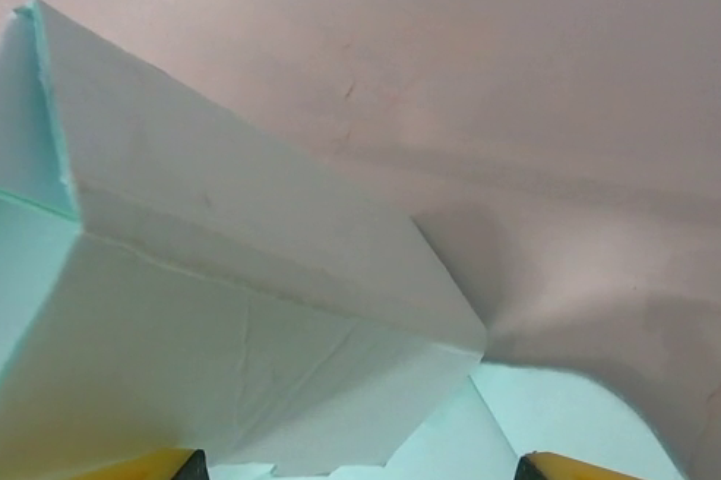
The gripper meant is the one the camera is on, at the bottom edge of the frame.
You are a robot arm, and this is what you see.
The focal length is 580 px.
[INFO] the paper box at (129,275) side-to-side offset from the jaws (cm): left 2.7
